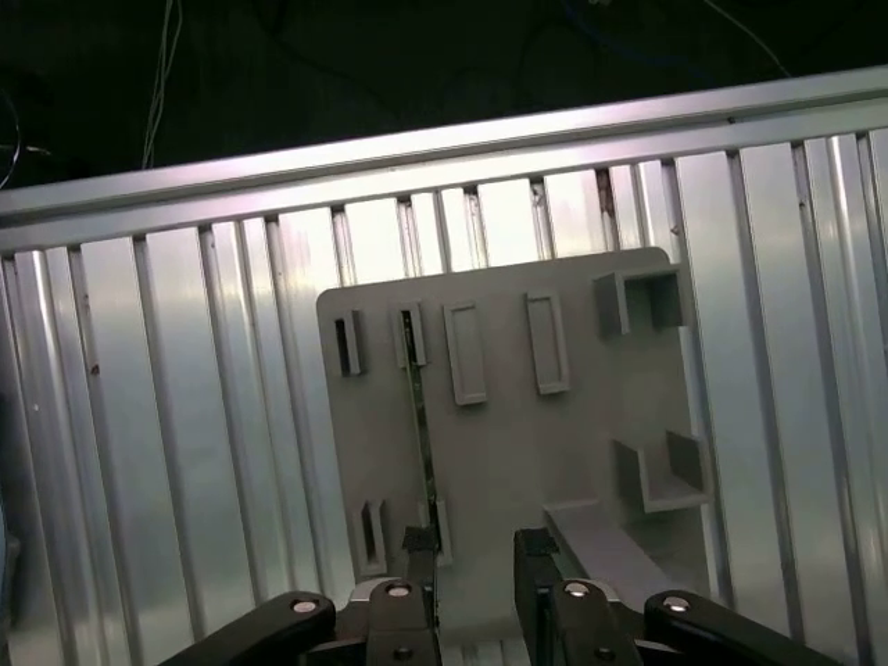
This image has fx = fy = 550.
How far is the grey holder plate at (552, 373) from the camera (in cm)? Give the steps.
Physical span ≈ 20.5 cm
Opposite edges: (342, 473), (688, 427)
Span in the image = √((688 − 342)² + (473 − 427)²) = 349 px
Distance = focal length × physical span ÷ span in the image = 550 × 20.5 ÷ 349 = 32.3 cm
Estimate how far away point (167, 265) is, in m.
0.325
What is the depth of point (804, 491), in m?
0.329
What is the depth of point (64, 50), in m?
1.138
